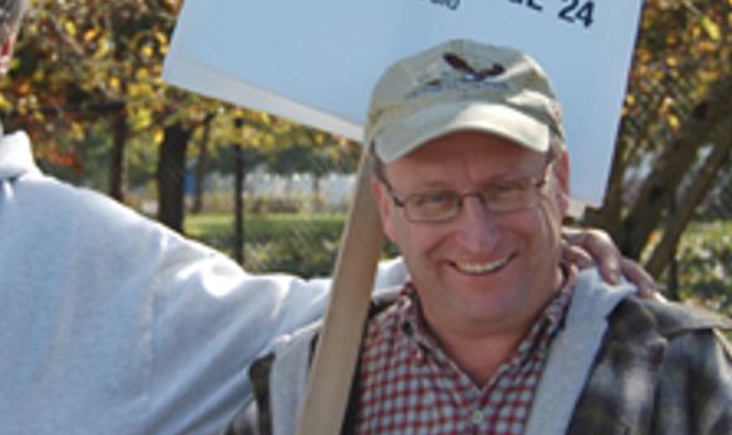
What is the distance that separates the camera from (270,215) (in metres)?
17.3

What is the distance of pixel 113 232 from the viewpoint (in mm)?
2956

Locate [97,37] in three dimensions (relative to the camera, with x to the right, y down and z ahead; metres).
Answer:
(-1.47, -0.99, 9.02)

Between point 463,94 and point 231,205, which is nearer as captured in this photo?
point 463,94

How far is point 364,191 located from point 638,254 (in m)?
3.62

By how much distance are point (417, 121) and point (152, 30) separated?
5.73 meters

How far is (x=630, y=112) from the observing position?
666 cm

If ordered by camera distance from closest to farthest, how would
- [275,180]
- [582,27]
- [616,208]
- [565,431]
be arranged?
[565,431] → [582,27] → [616,208] → [275,180]

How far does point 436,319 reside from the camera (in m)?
2.51

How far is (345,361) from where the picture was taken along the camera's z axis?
250 cm

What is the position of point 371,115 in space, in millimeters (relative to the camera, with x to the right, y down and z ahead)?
(8, -159, 2584)

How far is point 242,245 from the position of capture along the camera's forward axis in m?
15.6

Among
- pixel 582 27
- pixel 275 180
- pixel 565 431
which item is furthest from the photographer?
pixel 275 180

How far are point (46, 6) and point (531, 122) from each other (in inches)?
218

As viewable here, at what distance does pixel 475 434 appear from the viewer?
7.99ft

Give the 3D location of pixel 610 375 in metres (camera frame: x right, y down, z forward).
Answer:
(0.35, 0.22, 2.39)

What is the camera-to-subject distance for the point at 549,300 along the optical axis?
250 cm

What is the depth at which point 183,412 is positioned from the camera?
9.55 ft

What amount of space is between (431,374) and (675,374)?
36cm

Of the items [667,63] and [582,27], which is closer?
[582,27]

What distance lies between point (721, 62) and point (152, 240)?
12.7ft

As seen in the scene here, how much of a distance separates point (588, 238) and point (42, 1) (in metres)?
4.85

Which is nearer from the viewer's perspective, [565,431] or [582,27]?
[565,431]
